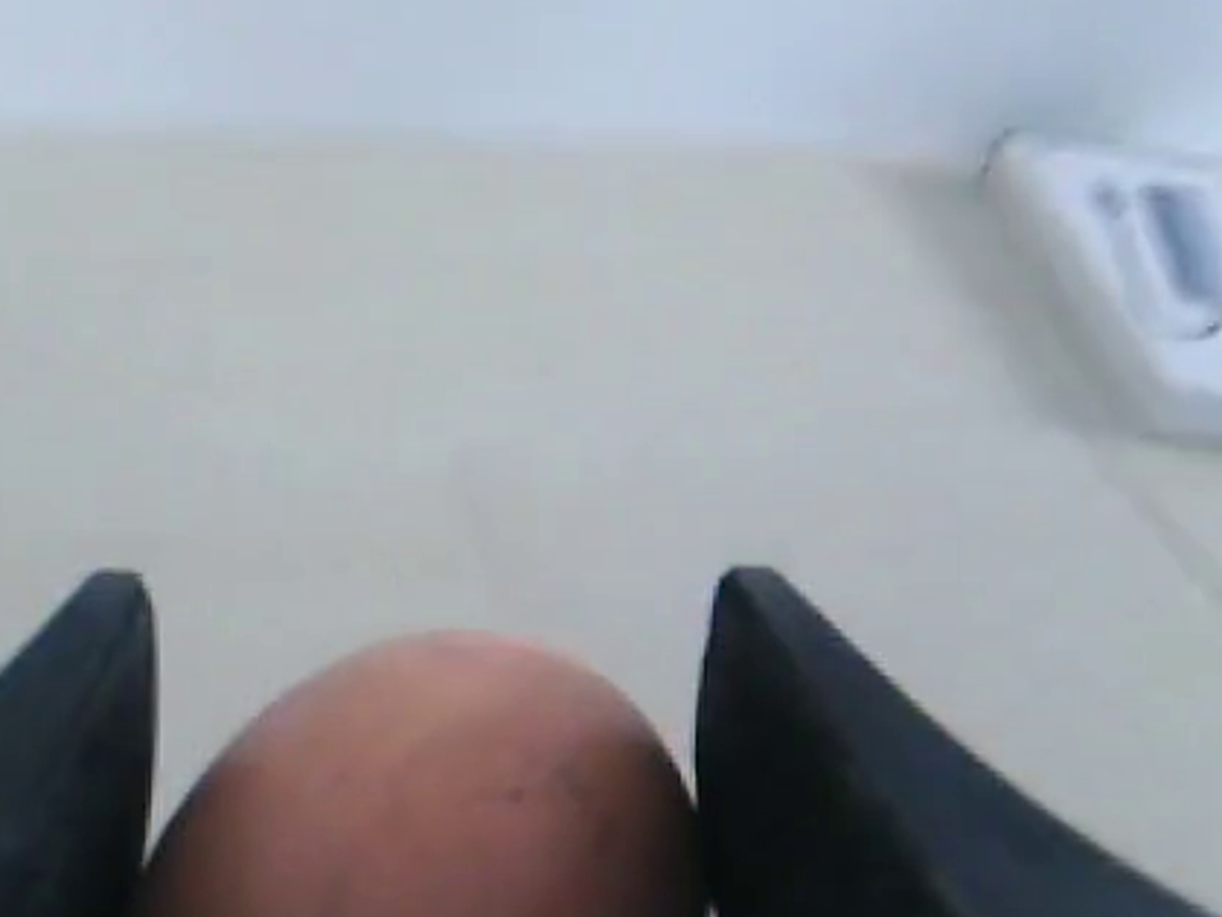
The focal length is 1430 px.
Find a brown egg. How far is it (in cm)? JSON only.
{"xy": [434, 851], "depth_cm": 9.4}
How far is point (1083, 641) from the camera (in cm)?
46.4
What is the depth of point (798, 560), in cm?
47.6
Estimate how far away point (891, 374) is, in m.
0.57
